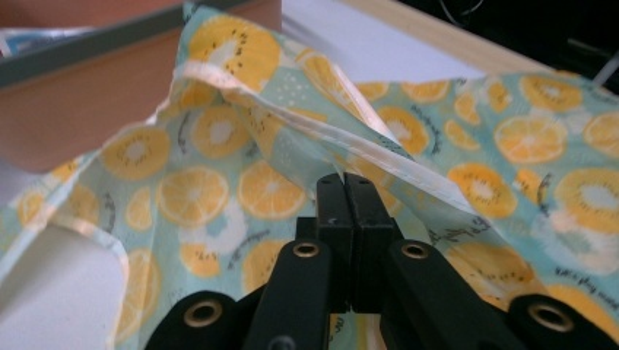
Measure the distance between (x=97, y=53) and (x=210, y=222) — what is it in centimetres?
13.2

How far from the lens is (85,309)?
0.593 ft

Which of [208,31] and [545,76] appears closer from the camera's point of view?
[208,31]

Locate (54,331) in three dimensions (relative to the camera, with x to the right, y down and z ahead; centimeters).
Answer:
(-14.0, 8.7, 17.4)

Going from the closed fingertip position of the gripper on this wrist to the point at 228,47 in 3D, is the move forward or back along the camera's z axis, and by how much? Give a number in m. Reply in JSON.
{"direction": "forward", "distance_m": 0.023}

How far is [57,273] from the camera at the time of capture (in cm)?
19.4

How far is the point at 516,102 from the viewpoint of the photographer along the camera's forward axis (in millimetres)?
269

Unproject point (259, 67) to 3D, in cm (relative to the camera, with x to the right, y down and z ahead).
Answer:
(-2.1, -4.4, 13.1)

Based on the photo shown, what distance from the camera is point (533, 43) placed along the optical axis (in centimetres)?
137.1

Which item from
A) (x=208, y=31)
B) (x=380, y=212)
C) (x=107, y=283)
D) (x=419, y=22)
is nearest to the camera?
(x=380, y=212)

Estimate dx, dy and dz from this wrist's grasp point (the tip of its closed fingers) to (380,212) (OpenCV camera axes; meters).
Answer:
(0.009, 0.003, -0.032)

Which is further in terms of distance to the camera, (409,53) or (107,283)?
(409,53)

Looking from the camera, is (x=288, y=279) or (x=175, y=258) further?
(x=175, y=258)

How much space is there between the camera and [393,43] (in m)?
0.34

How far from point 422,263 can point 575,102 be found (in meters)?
0.29

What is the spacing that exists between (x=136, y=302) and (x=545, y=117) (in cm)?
32.5

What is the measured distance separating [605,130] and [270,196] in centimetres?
25.7

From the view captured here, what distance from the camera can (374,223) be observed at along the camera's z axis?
2.94 inches

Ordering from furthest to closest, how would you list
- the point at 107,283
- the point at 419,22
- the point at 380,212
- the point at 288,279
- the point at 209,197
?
the point at 419,22 > the point at 209,197 > the point at 107,283 > the point at 380,212 > the point at 288,279

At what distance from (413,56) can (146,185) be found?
0.914 feet

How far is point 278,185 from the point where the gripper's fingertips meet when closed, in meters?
0.12

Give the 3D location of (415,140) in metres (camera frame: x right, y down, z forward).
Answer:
(0.084, -0.027, 0.252)

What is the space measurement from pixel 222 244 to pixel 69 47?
0.15 metres

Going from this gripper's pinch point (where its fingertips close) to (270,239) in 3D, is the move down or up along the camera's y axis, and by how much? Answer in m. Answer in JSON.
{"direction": "down", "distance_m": 0.035}

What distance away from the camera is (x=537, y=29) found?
4.387ft

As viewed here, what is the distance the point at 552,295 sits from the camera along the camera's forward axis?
0.583 ft

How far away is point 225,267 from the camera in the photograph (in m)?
0.19
